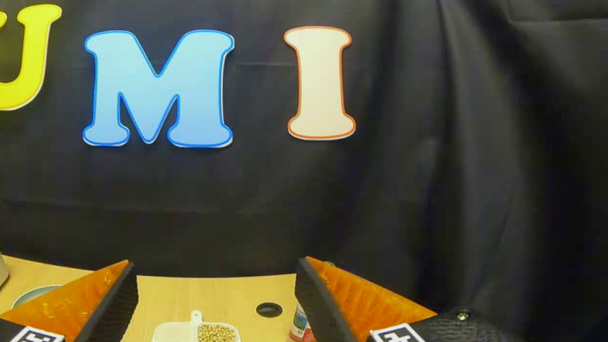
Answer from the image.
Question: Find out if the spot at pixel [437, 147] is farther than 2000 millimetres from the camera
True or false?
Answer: false

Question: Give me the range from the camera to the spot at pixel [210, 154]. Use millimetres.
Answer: About 670 millimetres from the camera.

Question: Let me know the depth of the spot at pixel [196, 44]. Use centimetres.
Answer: I'd estimate 60.6 centimetres.

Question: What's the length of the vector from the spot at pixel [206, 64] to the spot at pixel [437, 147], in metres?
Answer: It's about 0.608 metres.

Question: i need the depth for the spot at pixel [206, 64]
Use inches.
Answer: It's roughly 24.6 inches from the lens.

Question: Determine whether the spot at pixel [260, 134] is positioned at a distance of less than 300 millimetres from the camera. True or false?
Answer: false

